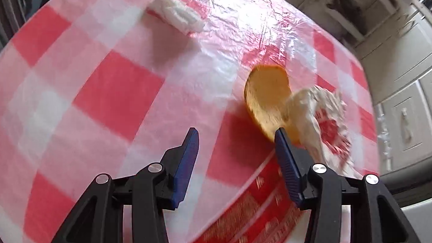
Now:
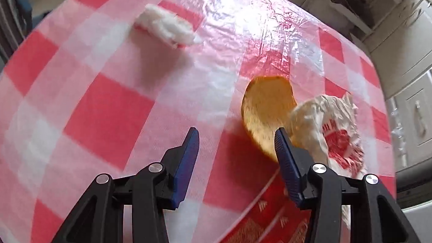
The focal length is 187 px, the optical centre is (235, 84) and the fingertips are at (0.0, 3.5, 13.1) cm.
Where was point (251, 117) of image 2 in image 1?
[251, 100]
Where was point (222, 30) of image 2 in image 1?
[226, 22]
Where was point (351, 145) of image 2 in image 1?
[339, 135]
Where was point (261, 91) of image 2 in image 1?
[261, 79]
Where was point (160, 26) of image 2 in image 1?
[173, 12]
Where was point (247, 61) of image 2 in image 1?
[248, 52]
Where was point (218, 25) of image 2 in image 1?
[223, 18]
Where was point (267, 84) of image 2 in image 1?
[267, 73]
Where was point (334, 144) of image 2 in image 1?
[324, 132]
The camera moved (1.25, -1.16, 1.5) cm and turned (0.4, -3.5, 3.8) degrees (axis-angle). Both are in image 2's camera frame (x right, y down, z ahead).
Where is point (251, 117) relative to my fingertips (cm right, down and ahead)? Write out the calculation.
Match in image 1: (251, 100)
Lens distortion: small
Corrected for the turn = (251, 100) rotated by (-0.4, 3.5, -3.8) degrees = (264, 100)
Disparity in y = 100 - 117 = -17 px
Pixels from centre = 100 - 84 = 16 px
Depth = (focal length * move down - pixels from centre * move ahead) / disparity = (187 * (-1.16) - 16 * 1.5) / (-17) = (-216.92 - 24) / (-17) = -240.92 / (-17) = 14.2 cm
Right of the camera = (x - centre x) * depth / focal length = (251 - 235) * 14.2 / 187 = 1.2 cm
Down from the camera = (y - centre y) * depth / focal length = (117 - 84) * 14.2 / 187 = 2.5 cm
From the fingertips = (right, down, depth) - fingertips = (1.2, 2.5, 14.2) - (0.0, 3.5, 13.1) = (1.2, -1.0, 1.1) cm
If I closed now, would that point be between the fingertips? maybe
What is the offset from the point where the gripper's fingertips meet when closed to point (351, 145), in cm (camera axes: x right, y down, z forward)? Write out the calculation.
Match in image 1: (339, 135)
Lens distortion: too large to triangulate
Estimated depth: about 14.9 cm
Right of the camera: about 11.2 cm
Down from the camera: about 6.0 cm
From the fingertips = (right, down, depth) - fingertips = (11.2, 6.0, 14.9) - (0.0, 3.5, 13.1) = (11.2, 2.5, 1.8) cm
If I closed now, would that point be between the fingertips? no
